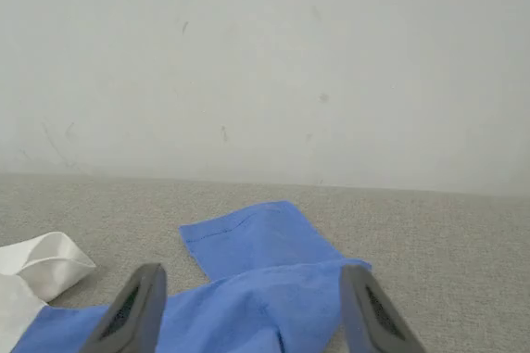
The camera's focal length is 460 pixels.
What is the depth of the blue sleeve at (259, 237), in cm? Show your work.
Physical size ≈ 10.1 cm
Endpoints: (188, 250), (315, 228)
Size in pixels = √((315 - 188)² + (250 - 228)²) = 129 px
Depth = focal length · physical size / size in pixels = 460 · 10.1 / 129 = 36.0 cm
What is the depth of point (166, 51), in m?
0.532
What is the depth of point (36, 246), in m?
0.312
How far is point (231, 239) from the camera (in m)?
0.359
